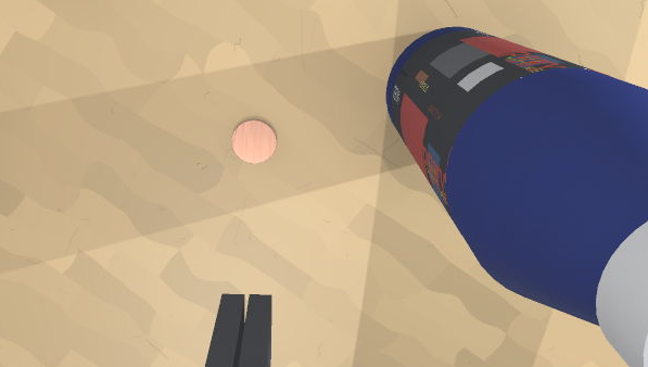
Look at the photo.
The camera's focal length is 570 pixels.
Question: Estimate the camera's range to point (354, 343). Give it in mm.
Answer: 271 millimetres

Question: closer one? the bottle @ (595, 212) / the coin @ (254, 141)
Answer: the bottle

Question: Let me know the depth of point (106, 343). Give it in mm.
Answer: 265 millimetres

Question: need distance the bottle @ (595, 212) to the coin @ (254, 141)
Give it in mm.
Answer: 155 millimetres

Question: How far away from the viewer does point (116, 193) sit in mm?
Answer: 239 millimetres

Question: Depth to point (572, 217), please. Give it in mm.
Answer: 99 millimetres

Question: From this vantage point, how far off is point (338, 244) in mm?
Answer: 252 millimetres

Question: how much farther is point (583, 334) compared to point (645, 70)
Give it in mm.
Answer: 44 millimetres

